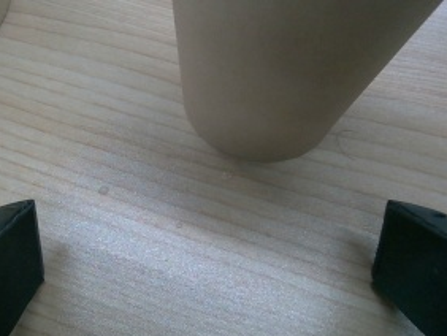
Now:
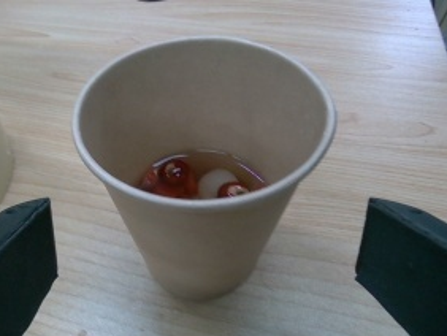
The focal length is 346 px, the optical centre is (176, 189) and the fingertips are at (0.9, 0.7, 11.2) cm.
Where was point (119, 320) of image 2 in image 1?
[152, 179]
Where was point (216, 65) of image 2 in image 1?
out of view
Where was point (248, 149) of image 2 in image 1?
out of view
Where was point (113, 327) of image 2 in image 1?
[144, 185]
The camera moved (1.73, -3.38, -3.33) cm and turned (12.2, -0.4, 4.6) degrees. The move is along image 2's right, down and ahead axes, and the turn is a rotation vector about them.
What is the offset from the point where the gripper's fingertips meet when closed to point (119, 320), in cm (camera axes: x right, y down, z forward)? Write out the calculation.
In image 1: (152, 179)
Lens distortion: small
Without the rotation = (152, 179) rotated by (-12.2, 0.4, -4.6) degrees = (156, 255)
Parallax in y = 255 - 320 = -65 px
Pixels from centre = 255 - 189 = 66 px
Depth = (focal length * move down - pixels from centre * move ahead) / parallax = (346 * (-3.38) - 66 * (-3.33)) / (-65) = (-1169.48 - (-219.78)) / (-65) = -949.7 / (-65) = 14.6 cm
Right of the camera = (x - centre x) * depth / focal length = (119 - 176) * 14.6 / 346 = -2.4 cm
Down from the camera = (y - centre y) * depth / focal length = (320 - 189) * 14.6 / 346 = 5.5 cm
Offset = (right, down, depth) - fingertips = (-2.4, 5.5, 14.6) - (0.9, 0.7, 11.2) = (-3.3, 4.8, 3.4) cm
Between the fingers? no
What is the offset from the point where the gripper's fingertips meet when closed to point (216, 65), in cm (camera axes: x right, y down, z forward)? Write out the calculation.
In image 1: out of view, so can't triangulate
Depth by eye: about 12.7 cm
Right of the camera = (x - centre x) * depth / focal length = (216 - 176) * 12.7 / 346 = 1.5 cm
Down from the camera = (y - centre y) * depth / focal length = (65 - 189) * 12.7 / 346 = -4.6 cm
Offset = (right, down, depth) - fingertips = (1.5, -4.6, 12.7) - (0.9, 0.7, 11.2) = (0.6, -5.3, 1.5) cm
Between the fingers? no
